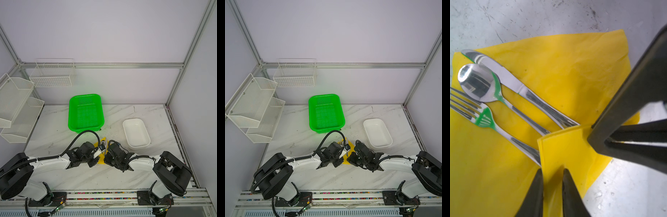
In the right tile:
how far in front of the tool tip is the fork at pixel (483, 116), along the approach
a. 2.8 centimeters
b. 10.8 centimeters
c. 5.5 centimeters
c. 5.5 centimeters

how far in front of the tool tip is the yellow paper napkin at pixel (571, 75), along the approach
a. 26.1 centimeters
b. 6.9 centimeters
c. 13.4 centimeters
b. 6.9 centimeters

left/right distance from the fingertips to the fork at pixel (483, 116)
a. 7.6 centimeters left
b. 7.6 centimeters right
a. 7.6 centimeters left

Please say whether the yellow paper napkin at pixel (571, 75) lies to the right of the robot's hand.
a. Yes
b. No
a. Yes

